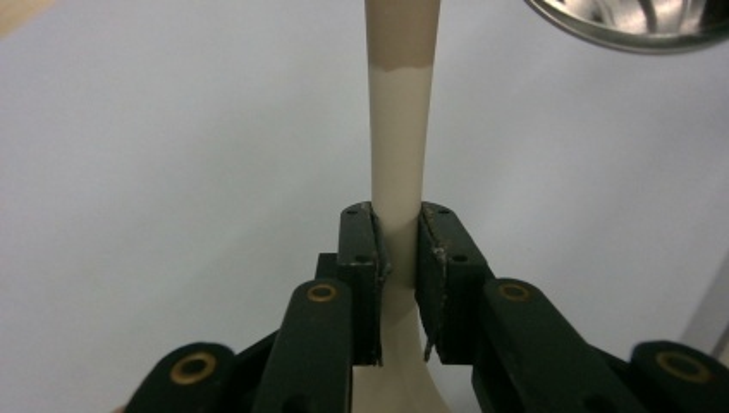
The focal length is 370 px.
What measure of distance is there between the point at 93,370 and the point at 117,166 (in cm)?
9.3

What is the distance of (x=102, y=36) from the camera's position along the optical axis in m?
0.211

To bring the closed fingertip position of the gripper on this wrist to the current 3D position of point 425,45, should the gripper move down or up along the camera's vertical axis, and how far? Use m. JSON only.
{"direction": "up", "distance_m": 0.038}

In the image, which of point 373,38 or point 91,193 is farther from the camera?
point 91,193

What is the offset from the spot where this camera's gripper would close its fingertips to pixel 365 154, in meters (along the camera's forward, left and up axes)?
(0.065, 0.009, 0.033)

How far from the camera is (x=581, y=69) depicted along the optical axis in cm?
18.8

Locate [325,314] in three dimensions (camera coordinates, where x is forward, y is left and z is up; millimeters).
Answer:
(63, 7, -18)

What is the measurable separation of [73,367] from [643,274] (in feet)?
0.786

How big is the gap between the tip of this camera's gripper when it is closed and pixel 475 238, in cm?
6.3

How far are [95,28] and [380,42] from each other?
0.737ft

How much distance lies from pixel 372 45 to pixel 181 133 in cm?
14.9

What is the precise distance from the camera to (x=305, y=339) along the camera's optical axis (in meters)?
0.057

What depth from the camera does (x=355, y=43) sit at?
0.200 metres

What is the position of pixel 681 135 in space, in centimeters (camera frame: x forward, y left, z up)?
(17.4, -15.0, 3.4)

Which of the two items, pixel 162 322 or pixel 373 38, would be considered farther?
pixel 162 322

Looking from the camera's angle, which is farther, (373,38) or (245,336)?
(245,336)

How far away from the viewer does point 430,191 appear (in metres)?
0.171

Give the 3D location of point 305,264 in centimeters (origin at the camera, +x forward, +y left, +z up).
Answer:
(16.2, 2.6, -2.5)

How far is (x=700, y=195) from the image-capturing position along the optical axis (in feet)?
0.540

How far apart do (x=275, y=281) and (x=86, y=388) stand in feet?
0.281

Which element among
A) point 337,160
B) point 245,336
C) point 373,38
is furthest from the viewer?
point 337,160

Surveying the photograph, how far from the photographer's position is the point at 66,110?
7.70 inches

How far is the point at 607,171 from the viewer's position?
17.0 centimetres

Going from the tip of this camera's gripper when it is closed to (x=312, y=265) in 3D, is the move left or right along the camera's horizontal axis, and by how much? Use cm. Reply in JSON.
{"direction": "left", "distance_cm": 3.2}

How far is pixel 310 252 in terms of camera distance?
164mm

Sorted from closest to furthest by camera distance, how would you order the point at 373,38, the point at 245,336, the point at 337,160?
1. the point at 373,38
2. the point at 245,336
3. the point at 337,160

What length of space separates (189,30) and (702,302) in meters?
0.279
